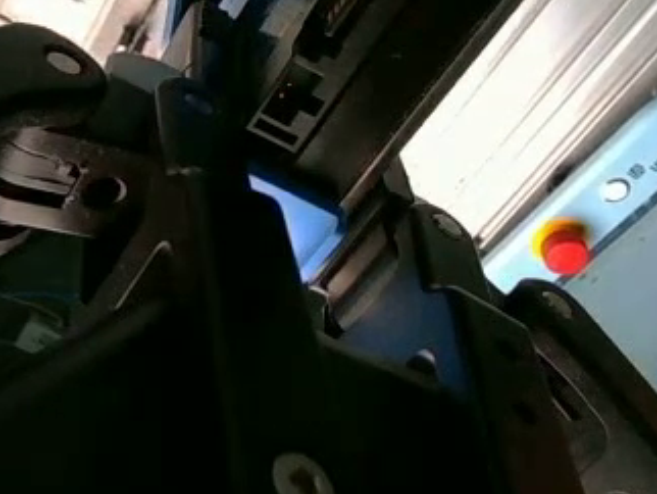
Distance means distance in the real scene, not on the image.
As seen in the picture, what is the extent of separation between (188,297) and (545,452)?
0.138 ft

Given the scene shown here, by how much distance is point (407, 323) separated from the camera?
11.8cm

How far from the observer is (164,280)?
9.2cm

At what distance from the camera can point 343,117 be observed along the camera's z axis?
13.2 centimetres

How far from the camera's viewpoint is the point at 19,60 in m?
0.099

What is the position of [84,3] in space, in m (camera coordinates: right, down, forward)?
(-0.143, -0.143, 0.452)

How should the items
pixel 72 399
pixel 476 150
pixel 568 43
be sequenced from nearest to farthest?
pixel 72 399
pixel 568 43
pixel 476 150

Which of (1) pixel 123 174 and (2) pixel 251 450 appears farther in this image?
(1) pixel 123 174

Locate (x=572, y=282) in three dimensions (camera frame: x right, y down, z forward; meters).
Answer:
(0.167, 0.023, 0.592)

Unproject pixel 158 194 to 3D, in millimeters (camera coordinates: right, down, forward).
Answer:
(-22, -7, 101)

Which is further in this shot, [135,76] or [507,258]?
[507,258]

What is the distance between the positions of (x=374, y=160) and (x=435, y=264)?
2.4cm

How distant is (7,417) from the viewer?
0.217ft

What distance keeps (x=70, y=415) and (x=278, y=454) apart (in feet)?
0.060

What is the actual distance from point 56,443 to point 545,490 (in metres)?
0.050

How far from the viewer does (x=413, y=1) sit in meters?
0.122

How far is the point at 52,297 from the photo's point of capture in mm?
1663

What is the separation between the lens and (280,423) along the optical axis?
75mm

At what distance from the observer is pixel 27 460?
0.211ft

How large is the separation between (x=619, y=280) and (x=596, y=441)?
1.652ft

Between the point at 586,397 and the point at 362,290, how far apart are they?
3.6 cm

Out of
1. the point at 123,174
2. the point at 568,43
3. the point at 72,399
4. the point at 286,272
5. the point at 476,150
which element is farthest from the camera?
the point at 476,150

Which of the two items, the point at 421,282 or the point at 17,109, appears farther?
the point at 421,282
